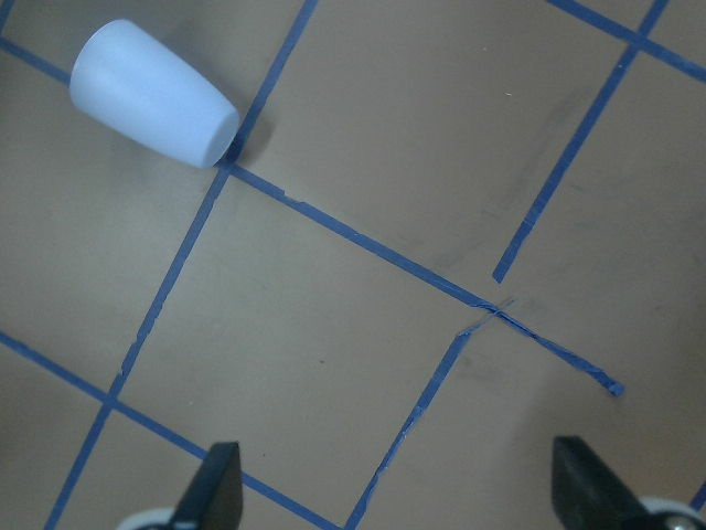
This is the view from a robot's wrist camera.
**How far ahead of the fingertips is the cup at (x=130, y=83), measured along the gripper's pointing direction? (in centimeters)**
roughly 21.9 centimeters

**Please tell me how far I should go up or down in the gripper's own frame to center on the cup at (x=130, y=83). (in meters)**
up by 0.166 meters

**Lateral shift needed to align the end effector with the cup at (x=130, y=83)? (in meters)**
left by 0.173 meters

